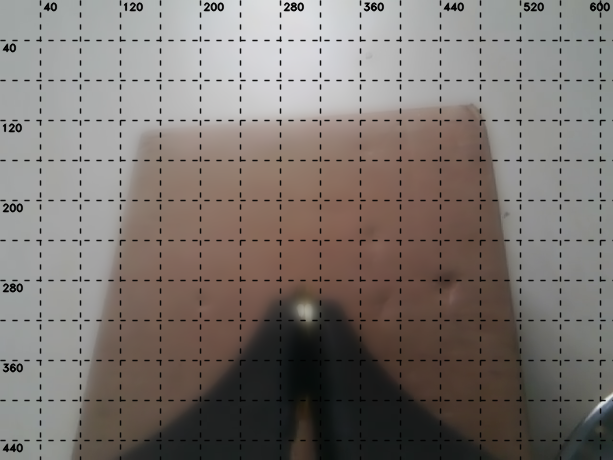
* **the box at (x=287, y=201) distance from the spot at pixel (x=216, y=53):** 23.1 cm
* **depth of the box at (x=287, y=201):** 16.4 cm
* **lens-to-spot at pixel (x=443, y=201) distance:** 15.2 cm
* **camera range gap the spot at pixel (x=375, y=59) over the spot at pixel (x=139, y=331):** 16.3 cm
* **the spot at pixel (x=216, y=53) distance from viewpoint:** 35.6 cm
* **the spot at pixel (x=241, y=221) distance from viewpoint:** 16.4 cm
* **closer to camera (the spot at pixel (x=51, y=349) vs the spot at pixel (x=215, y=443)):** the spot at pixel (x=215, y=443)
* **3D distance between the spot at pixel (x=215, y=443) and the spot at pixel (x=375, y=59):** 29.6 cm
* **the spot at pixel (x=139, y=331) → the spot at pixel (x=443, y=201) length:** 10.8 cm
